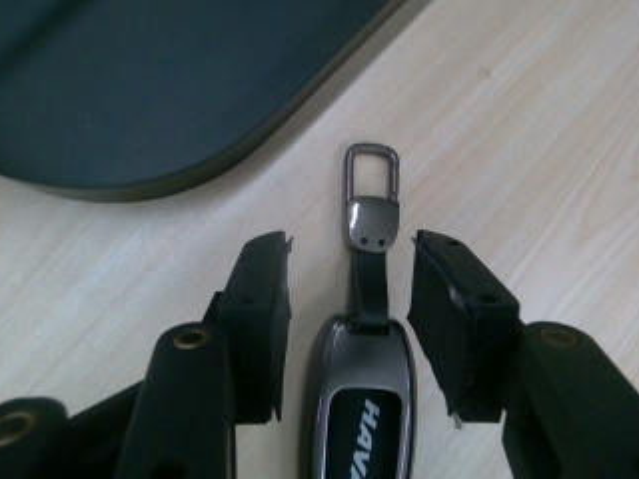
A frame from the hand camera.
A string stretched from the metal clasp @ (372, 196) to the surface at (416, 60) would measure 6.3 cm.
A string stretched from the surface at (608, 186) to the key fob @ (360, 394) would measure 14.3 cm.
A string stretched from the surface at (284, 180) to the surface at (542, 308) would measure 11.8 cm.
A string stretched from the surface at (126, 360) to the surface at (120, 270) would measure 3.2 cm.
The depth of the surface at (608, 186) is 19.1 cm.
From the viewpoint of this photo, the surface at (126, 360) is 15.0 cm away.
